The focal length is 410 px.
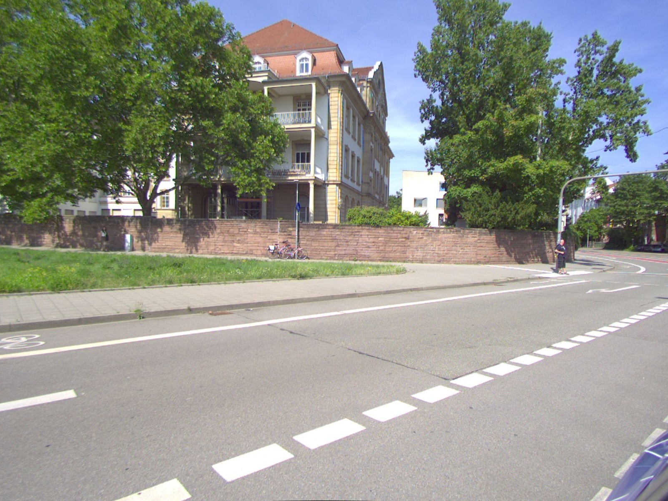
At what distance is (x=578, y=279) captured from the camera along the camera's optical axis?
18832 millimetres

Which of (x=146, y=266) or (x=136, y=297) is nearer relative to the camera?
(x=136, y=297)

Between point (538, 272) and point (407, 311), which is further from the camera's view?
point (538, 272)

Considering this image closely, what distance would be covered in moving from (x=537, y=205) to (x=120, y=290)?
25.4m

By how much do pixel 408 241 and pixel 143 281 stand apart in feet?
58.6

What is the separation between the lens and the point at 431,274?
17.8 metres

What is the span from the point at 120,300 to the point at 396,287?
7.89m

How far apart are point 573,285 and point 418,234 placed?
11.0 metres

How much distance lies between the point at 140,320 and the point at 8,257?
1386cm

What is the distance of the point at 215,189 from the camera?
37950mm

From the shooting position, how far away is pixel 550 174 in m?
29.0

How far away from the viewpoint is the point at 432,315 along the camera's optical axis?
878 cm

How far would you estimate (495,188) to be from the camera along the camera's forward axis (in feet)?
94.9

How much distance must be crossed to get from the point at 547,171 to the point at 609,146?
4.74 meters

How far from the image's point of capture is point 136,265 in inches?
613

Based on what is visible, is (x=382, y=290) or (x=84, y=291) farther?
(x=382, y=290)

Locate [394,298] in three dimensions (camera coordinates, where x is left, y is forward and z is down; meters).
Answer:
(-1.68, 11.57, 1.29)

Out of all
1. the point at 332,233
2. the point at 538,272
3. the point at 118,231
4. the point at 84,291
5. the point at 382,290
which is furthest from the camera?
the point at 118,231

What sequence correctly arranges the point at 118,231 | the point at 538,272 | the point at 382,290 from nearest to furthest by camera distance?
the point at 382,290
the point at 538,272
the point at 118,231

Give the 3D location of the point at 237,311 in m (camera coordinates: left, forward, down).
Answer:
(2.10, 9.01, 1.27)

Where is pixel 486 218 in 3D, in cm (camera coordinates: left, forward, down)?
(-999, 2736, -202)

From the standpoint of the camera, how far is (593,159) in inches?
1091

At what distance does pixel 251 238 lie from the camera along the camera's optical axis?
25884mm
